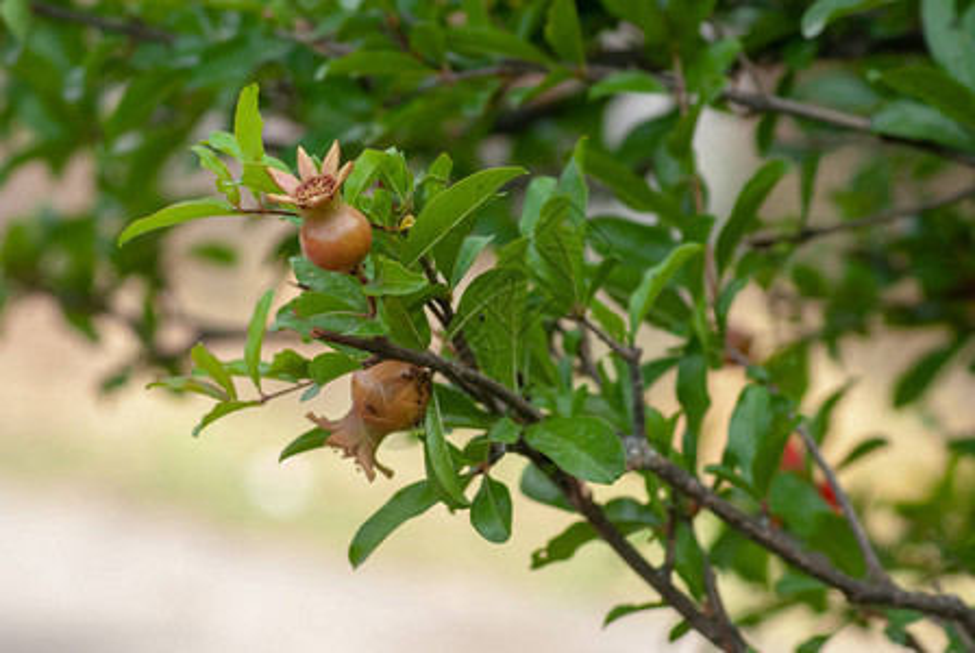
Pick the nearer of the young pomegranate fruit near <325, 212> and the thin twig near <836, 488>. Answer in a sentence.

For the young pomegranate fruit near <325, 212> versus the thin twig near <836, 488>, closer to the camera is the young pomegranate fruit.

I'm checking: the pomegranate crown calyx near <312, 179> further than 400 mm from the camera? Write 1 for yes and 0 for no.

1

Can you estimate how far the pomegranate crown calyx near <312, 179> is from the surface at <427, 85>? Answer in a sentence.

The actual distance between the surface at <427, 85> and the pomegranate crown calyx near <312, 179> is close to 350 mm.

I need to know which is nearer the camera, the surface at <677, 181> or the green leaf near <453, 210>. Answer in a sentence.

When the surface at <677, 181> and the green leaf near <453, 210> are compared by distance to the camera, the closer is the green leaf near <453, 210>.

